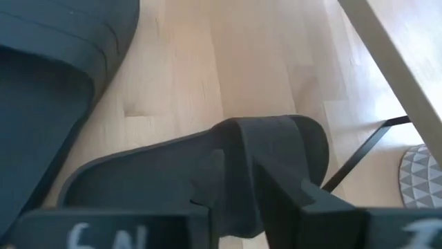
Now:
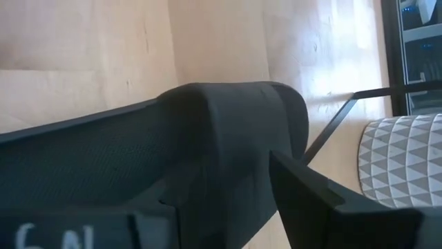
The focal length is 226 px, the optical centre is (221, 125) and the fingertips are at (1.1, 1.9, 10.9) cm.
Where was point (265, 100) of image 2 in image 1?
[282, 129]
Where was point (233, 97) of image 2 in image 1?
[259, 125]
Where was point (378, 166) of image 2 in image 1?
[420, 189]
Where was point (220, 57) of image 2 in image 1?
[254, 99]
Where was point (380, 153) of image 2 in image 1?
[421, 176]
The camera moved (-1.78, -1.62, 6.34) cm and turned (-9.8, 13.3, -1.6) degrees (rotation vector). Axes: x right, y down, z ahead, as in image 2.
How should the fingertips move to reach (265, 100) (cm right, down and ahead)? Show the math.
In image 1: (282, 129)
Lens distortion: small
Corrected for the turn = (282, 129) rotated by (9.8, -13.3, 1.6) degrees = (229, 91)
Shift in x = 229 − 265 = -36 px
Pixels from centre = 229 − 221 = 8 px
Depth = (focal length × move right − pixels from centre × move ahead) / shift = (226 × (-1.78) − 8 × 6.34) / (-36) = (-402.28 − 50.72) / (-36) = -453 / (-36) = 12.6 cm
Right of the camera = (x − centre x) × depth / focal length = (265 − 221) × 12.6 / 226 = 2.5 cm
Down from the camera = (y − centre y) × depth / focal length = (100 − 125) × 12.6 / 226 = -1.4 cm
Offset = (right, down, depth) − fingertips = (2.5, -1.4, 12.6) − (1.1, 1.9, 10.9) = (1.4, -3.3, 1.7) cm
Is that point where the fingertips would close? no
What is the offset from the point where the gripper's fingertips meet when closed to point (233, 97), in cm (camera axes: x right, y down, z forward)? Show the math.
In image 1: (259, 125)
Lens distortion: small
Corrected for the turn = (259, 125) rotated by (9.8, -13.3, 1.6) degrees = (207, 86)
Shift in x = 207 − 233 = -26 px
Pixels from centre = 207 − 221 = -14 px
Depth = (focal length × move right − pixels from centre × move ahead) / shift = (226 × (-1.78) − (-14) × 6.34) / (-26) = (-402.28 − (-88.76)) / (-26) = -313.52 / (-26) = 12.1 cm
Right of the camera = (x − centre x) × depth / focal length = (233 − 221) × 12.1 / 226 = 0.6 cm
Down from the camera = (y − centre y) × depth / focal length = (97 − 125) × 12.1 / 226 = -1.5 cm
Offset = (right, down, depth) − fingertips = (0.6, -1.5, 12.1) − (1.1, 1.9, 10.9) = (-0.5, -3.4, 1.2) cm
Is that point where the fingertips would close? no
